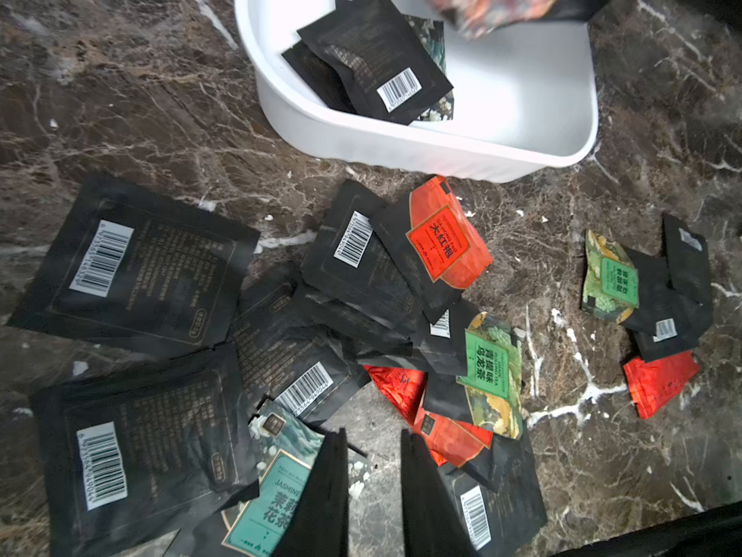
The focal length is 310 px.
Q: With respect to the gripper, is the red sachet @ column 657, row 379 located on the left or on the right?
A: right
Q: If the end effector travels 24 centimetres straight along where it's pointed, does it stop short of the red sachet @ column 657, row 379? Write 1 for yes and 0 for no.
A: 0
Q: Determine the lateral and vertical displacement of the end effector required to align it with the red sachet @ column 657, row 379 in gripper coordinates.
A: 26.9 centimetres to the right / 13.9 centimetres down
